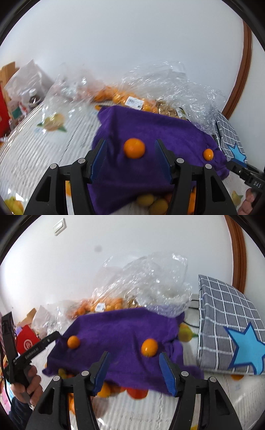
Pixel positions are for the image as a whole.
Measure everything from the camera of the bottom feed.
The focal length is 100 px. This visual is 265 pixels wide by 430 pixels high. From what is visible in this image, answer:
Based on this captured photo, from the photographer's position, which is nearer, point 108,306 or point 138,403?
point 138,403

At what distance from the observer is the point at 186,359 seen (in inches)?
6.91

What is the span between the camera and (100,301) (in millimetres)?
417

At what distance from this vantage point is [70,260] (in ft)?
1.18

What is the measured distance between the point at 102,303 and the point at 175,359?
355 mm

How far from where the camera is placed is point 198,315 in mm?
260

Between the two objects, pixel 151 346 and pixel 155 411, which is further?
pixel 151 346

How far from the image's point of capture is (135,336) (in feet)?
0.82

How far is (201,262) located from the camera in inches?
11.56

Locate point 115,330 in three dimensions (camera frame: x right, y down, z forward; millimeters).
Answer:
(-53, 8, 288)

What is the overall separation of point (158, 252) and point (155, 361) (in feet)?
1.26

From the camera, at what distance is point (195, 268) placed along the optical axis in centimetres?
32.1

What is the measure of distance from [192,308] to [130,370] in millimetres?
267

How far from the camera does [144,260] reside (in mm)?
335

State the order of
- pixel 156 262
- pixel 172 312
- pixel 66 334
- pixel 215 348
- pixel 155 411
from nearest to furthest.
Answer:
pixel 155 411
pixel 215 348
pixel 172 312
pixel 66 334
pixel 156 262

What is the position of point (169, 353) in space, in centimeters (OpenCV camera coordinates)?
(6.7, 5.0, 18.6)

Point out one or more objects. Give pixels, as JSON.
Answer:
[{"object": "checked fabric box", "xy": [223, 314]}, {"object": "clear plastic bag", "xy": [145, 281]}]

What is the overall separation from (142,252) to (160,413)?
0.48 meters
